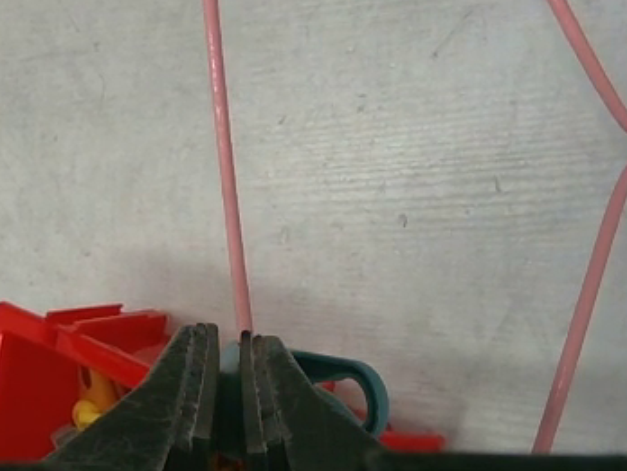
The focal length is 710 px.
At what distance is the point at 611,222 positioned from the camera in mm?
266

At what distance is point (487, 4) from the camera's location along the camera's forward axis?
28.3cm

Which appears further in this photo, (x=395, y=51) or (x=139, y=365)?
(x=395, y=51)

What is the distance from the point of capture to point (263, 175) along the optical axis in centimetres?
31.8

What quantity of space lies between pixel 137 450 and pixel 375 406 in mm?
203

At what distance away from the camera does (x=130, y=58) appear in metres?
0.347

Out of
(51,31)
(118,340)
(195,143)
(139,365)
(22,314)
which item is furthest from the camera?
(51,31)

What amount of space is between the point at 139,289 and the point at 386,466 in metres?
0.322

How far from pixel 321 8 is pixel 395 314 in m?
0.134

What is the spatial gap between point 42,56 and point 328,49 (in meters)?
0.164

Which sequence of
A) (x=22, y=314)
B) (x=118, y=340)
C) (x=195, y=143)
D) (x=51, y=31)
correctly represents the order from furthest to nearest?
1. (x=51, y=31)
2. (x=195, y=143)
3. (x=118, y=340)
4. (x=22, y=314)

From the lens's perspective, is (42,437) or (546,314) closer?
(546,314)

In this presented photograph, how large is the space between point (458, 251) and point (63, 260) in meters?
0.202

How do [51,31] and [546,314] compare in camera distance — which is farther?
[51,31]

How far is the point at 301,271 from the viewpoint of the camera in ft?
1.020

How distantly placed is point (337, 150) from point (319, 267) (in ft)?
0.166

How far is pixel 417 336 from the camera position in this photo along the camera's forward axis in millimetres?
291

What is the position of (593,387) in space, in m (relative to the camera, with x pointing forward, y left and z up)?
(0.267, -0.100, -0.055)

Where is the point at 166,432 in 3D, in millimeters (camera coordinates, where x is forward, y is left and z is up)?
(87, 18, -25)

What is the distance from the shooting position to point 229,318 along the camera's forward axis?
0.324m

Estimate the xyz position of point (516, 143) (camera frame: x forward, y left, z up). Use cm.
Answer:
(27.9, -7.6, 3.5)

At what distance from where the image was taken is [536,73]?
10.88 inches

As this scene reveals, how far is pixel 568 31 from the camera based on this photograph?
27.2 cm
